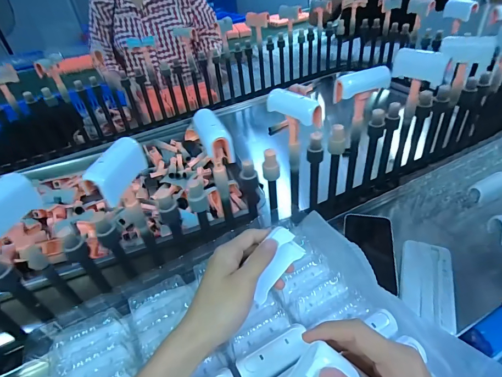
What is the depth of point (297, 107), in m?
0.387
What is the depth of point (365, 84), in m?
0.429
